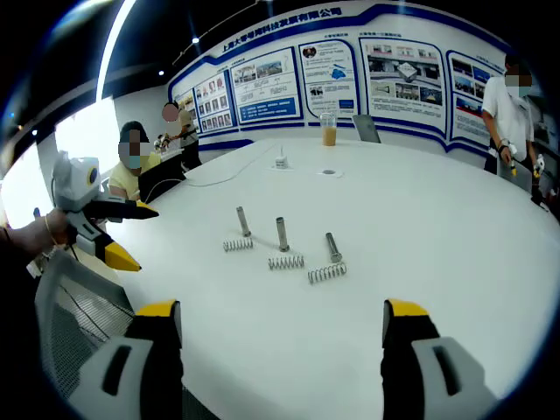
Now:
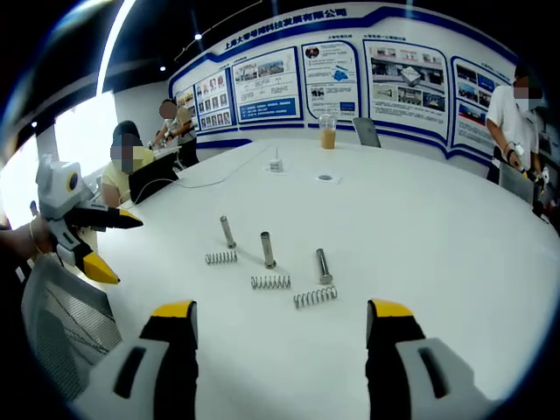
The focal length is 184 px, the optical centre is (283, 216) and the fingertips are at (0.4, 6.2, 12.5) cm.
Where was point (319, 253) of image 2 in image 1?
[328, 236]
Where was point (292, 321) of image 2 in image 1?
[306, 297]
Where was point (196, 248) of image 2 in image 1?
[211, 239]
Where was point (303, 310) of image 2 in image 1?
[316, 285]
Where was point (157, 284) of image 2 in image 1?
[175, 273]
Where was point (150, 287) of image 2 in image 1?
[168, 275]
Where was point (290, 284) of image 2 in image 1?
[303, 263]
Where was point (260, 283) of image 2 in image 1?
[276, 263]
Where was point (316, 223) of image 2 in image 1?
[323, 212]
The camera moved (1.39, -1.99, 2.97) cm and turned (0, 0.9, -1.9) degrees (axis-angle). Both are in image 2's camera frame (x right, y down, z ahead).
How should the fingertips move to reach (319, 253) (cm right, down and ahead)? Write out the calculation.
Match in image 1: (328, 236)
Lens distortion: small
Corrected for the turn = (328, 236) rotated by (0, -0.9, 1.9) degrees = (324, 237)
Disparity in y = 237 − 253 = -16 px
Pixels from centre = 237 − 216 = 21 px
Depth = (focal length × move down − pixels from centre × move ahead) ÷ disparity = (184 × (-1.99) − 21 × 2.97) ÷ (-16) = (-366.16 − 62.37) ÷ (-16) = -428.53 ÷ (-16) = 26.8 cm
Right of the camera ≈ 5.4 cm
Down from the camera ≈ 5.6 cm
Offset = (right, down, depth) − fingertips = (5.4, 5.6, 26.8) − (0.4, 6.2, 12.5) = (5.0, -0.6, 14.3) cm
Is that point where the fingertips would close? no
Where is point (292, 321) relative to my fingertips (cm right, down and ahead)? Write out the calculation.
Match in image 1: (306, 297)
Lens distortion: too large to triangulate
Estimated depth ≈ 18.6 cm
Right of the camera ≈ 1.1 cm
Down from the camera ≈ 12.0 cm
Offset = (right, down, depth) − fingertips = (1.1, 12.0, 18.6) − (0.4, 6.2, 12.5) = (0.7, 5.8, 6.1) cm
Is that point where the fingertips would close? no
